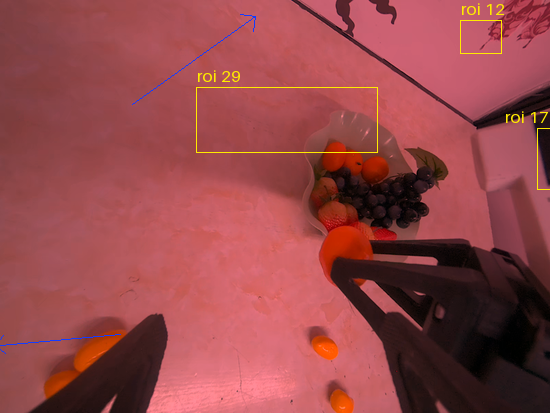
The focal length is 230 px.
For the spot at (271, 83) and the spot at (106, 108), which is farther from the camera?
the spot at (271, 83)
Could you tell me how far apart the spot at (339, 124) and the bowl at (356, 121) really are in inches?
1.2 inches
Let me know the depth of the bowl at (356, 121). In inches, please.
14.0 inches
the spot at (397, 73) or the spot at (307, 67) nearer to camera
the spot at (307, 67)
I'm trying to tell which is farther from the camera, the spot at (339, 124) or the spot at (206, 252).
the spot at (339, 124)
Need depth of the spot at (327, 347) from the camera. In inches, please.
12.1 inches
